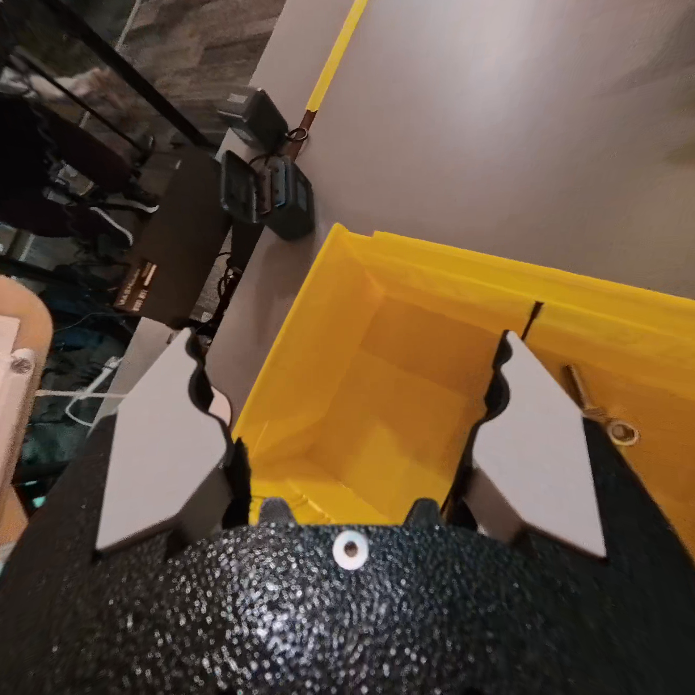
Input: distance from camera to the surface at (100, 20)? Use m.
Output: That's 2.716 metres.
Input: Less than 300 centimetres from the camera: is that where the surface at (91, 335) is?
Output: yes
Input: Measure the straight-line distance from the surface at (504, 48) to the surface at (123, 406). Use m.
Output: Around 0.446 metres, point to point.
